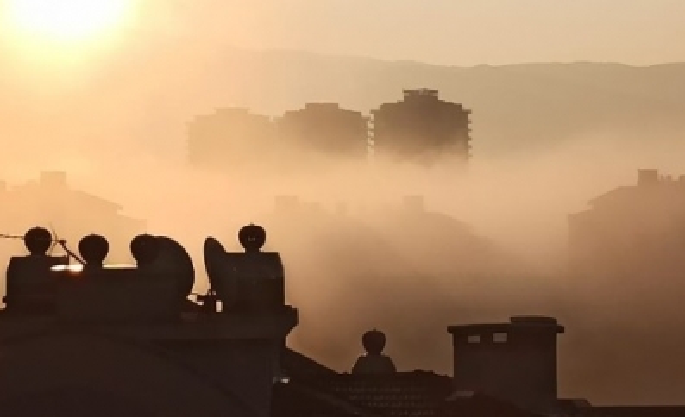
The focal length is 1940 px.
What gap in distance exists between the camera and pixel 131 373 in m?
36.1

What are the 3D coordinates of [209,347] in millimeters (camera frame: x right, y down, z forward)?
(-2663, 2785, 38809)

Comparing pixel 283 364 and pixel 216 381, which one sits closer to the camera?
pixel 216 381

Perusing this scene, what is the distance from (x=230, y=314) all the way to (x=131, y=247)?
8.56ft

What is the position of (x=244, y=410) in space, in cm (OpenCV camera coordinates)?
(-182, 376, 3592)

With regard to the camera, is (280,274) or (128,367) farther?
(280,274)

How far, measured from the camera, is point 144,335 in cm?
3800

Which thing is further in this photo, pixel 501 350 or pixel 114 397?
pixel 501 350

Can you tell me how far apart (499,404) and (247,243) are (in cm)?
680

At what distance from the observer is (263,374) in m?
39.1

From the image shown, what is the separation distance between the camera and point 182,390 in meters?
36.1

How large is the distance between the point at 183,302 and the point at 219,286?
134 inches

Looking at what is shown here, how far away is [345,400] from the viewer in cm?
4261

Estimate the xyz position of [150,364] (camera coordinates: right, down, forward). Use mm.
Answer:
(-3573, 2914, 36099)

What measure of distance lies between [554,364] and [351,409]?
7.53 m

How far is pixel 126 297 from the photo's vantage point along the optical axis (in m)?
38.1

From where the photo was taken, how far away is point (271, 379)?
132 ft

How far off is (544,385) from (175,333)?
11553mm

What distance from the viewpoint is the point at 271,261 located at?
143 feet

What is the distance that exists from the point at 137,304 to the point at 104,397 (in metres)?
2.31

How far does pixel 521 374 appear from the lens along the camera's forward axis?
1814 inches
